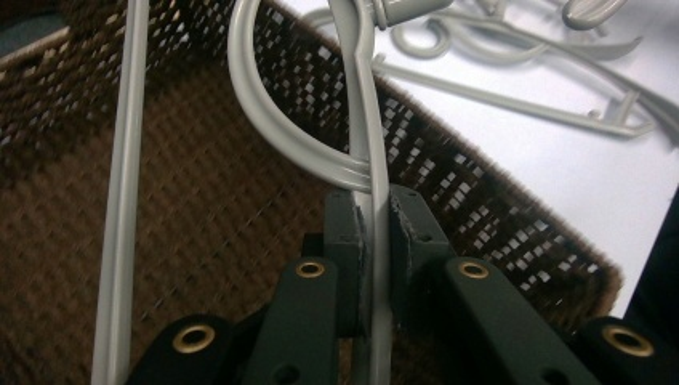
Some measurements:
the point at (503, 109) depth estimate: 0.363 m
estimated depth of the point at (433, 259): 0.078 m
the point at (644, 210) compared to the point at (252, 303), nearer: the point at (252, 303)
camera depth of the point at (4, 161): 0.279 m
